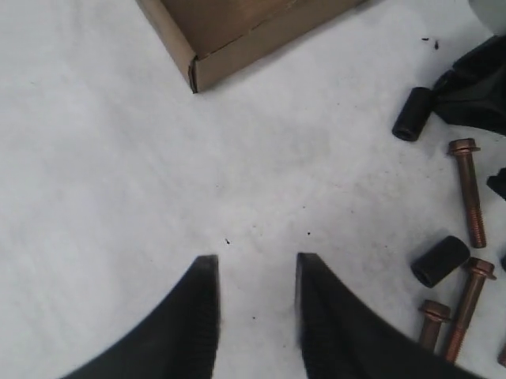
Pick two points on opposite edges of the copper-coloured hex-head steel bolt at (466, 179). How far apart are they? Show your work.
Actual span ≈ 7.0 cm
Edge pixels: (463, 139), (471, 245)
Span in pixels = √((471 − 463)² + (245 − 139)²) = 106 px
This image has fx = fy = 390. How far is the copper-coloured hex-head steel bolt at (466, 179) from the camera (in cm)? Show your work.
Distance = focal length × actual span ÷ span in pixels = 390 × 7.0 ÷ 106 = 25.8 cm
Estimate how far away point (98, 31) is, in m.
0.256
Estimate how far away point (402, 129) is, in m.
0.260
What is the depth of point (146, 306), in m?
0.235
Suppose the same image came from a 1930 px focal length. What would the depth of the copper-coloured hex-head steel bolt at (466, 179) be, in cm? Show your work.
Distance = focal length × actual span ÷ span in pixels = 1930 × 7.0 ÷ 106 = 127.5 cm
